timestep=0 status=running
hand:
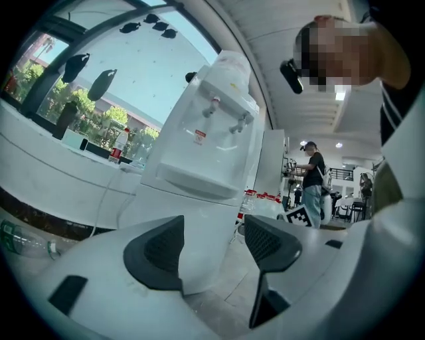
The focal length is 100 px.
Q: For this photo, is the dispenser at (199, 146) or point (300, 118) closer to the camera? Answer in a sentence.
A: Weighing the dispenser at (199, 146) against point (300, 118) for camera distance, the nearer is the dispenser at (199, 146).
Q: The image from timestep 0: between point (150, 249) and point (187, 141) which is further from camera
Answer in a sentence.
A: Comparing how far point (150, 249) and point (187, 141) are from the camera, the farther is point (187, 141).
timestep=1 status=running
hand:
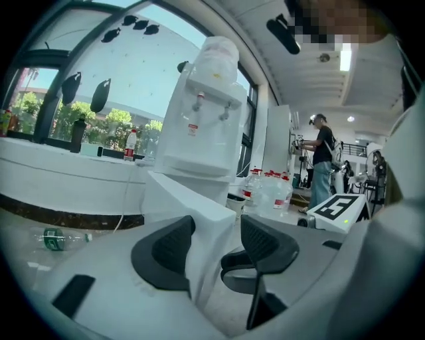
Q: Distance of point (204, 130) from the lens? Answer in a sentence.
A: From the look of it, point (204, 130) is 36.0 cm from the camera.
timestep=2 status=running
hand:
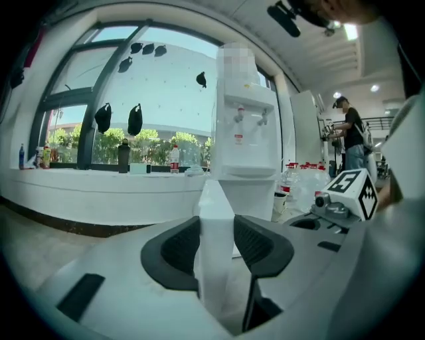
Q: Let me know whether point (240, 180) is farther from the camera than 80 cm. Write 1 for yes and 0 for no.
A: 0
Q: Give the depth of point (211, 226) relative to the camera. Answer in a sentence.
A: Point (211, 226) appears at a camera distance of 9.9 cm.
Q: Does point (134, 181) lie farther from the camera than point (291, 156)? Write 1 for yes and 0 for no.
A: 0
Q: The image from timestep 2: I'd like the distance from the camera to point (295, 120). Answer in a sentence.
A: In camera coordinates, point (295, 120) has a depth of 139.9 cm.
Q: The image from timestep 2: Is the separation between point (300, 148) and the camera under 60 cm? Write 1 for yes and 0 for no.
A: 0
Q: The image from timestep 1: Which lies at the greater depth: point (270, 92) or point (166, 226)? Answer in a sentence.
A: Given point (270, 92) and point (166, 226), the farther one from the lens is point (270, 92).
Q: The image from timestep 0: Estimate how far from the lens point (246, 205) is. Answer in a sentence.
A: The depth of point (246, 205) is 103.3 cm.
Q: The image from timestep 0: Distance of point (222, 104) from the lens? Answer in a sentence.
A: Looking through the camera, point (222, 104) is about 31.8 cm away.
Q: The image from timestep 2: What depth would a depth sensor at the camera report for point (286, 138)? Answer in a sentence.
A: Point (286, 138) has a depth from the camera of 157.3 cm.
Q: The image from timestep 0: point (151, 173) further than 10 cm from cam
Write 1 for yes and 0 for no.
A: 1
